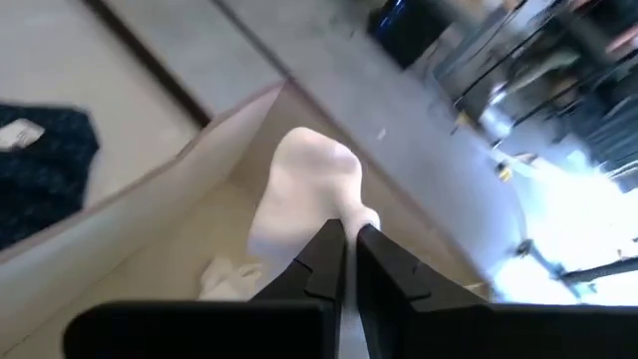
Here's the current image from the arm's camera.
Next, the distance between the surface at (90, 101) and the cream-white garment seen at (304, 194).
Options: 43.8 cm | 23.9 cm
43.8 cm
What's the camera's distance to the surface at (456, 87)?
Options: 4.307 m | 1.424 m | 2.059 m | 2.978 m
2.978 m
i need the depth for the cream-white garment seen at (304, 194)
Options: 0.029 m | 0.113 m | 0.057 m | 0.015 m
0.113 m
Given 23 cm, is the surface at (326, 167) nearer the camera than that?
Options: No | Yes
Yes
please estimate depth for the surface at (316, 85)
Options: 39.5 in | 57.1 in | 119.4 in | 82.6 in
82.6 in
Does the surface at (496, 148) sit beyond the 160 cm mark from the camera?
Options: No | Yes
Yes
